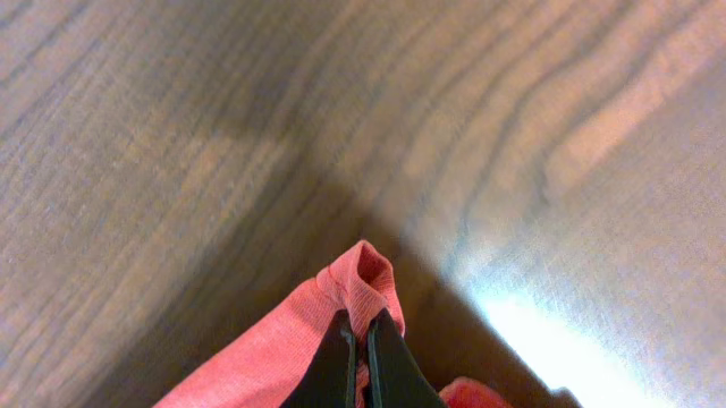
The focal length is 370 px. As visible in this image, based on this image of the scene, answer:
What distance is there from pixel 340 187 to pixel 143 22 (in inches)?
4.34

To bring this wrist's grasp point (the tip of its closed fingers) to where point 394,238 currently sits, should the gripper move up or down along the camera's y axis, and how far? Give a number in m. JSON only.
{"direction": "up", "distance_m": 0.018}

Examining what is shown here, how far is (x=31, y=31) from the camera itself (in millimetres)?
158

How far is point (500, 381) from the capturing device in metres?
0.176

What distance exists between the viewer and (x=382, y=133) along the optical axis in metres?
0.160

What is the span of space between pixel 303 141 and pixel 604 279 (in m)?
0.150

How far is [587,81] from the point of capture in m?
0.154

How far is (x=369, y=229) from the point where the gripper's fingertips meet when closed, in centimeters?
7.5

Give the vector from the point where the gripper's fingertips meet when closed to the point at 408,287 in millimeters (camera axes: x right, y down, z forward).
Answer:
(23, 4, 75)

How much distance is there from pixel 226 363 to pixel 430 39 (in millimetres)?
169

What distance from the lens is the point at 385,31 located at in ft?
0.504

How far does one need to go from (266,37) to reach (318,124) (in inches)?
1.66

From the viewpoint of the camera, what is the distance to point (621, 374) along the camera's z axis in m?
0.173

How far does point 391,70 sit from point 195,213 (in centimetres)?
10.9

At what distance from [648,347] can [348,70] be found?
0.188 meters

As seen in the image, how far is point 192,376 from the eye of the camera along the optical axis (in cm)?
17.3

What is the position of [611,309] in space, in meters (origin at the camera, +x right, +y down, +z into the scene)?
(0.117, 0.050, 0.169)

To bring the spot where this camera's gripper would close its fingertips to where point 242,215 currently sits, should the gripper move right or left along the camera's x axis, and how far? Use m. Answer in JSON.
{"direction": "left", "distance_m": 0.053}

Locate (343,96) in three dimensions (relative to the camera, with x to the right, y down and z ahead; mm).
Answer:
(-7, -45, 158)

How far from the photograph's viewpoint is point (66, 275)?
175 millimetres

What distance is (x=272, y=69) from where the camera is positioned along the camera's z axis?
0.517 feet

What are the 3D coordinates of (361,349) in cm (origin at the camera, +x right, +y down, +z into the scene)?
(0.0, 3.1, 7.7)
